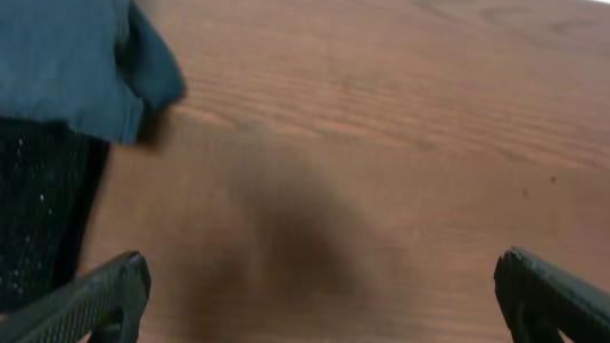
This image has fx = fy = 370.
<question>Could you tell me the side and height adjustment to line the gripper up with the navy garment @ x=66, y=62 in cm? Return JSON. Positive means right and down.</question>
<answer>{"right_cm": -14.0, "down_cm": -2.2}</answer>
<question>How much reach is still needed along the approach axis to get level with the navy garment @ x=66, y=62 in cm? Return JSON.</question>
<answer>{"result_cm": 12.7}</answer>
